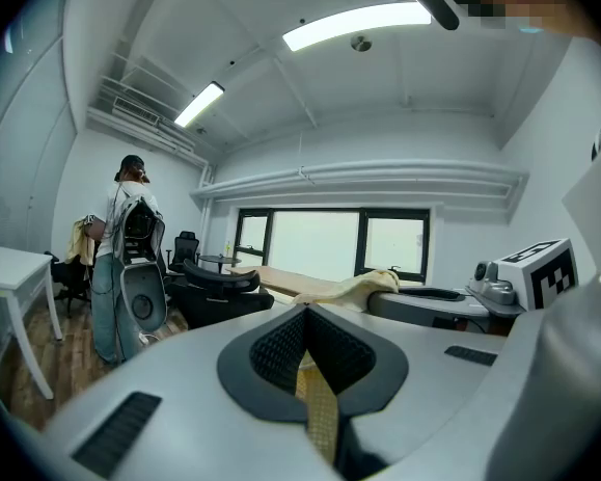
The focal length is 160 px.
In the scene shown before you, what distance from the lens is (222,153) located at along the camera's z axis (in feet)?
11.72

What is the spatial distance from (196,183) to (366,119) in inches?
163.33

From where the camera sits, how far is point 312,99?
6.552 ft

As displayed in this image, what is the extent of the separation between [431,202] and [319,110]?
7.686 feet

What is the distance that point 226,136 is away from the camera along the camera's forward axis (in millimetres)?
3168

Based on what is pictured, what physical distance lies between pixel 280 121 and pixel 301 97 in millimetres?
956

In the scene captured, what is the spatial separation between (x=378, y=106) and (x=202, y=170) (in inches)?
158.92

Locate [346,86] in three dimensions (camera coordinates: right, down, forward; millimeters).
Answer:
(670, -2266, 1657)

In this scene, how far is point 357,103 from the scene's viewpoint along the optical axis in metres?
1.93

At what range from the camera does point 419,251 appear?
1.94 meters

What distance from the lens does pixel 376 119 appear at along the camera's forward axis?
1.93 meters

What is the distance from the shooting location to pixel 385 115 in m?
1.86

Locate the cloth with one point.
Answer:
[319,410]

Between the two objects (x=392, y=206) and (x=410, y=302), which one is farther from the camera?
(x=392, y=206)

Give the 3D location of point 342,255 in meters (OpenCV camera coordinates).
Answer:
(0.670, 0.239, 2.483)

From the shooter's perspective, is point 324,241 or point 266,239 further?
point 266,239

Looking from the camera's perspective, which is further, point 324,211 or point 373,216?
point 324,211

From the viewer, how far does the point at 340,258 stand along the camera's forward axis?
2.49 meters
